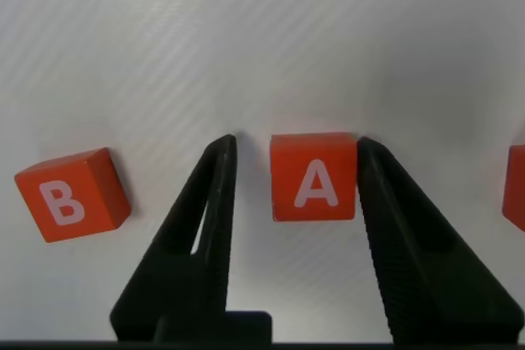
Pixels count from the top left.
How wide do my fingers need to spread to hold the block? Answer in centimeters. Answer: roughly 2.9 centimetres
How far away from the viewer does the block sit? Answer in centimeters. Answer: roughly 11.8 centimetres
